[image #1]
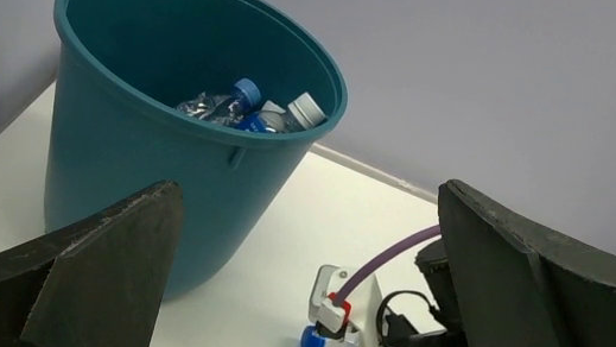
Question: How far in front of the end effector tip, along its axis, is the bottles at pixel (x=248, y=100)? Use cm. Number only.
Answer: 25.9

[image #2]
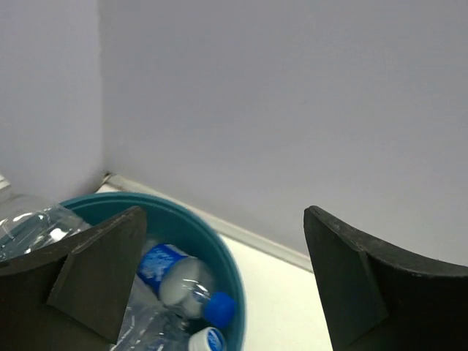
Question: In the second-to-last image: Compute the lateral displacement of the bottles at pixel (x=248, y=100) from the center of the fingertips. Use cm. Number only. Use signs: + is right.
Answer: -7.8

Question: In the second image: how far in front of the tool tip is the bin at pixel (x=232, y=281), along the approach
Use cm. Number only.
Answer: 2.7

